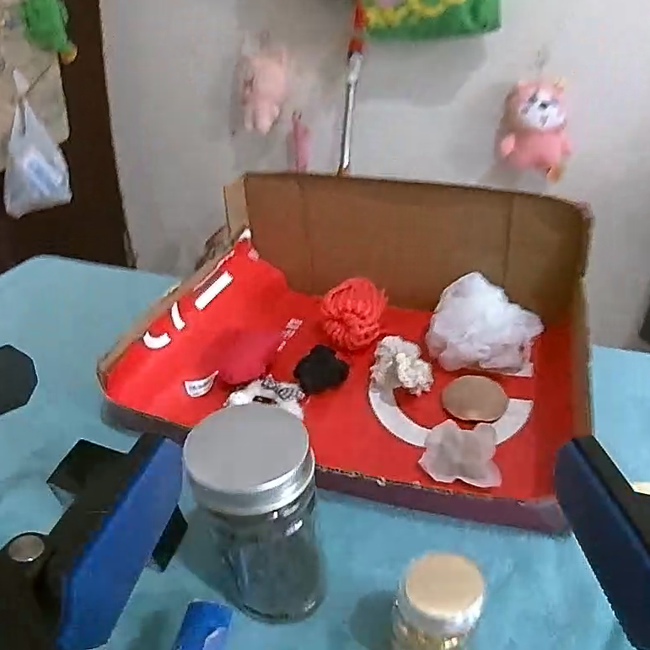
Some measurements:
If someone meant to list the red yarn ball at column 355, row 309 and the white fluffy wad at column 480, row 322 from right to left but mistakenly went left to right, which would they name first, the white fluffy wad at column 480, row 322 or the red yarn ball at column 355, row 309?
The red yarn ball

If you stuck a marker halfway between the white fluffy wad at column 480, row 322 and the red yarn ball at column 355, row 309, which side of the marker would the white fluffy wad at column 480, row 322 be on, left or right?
Right

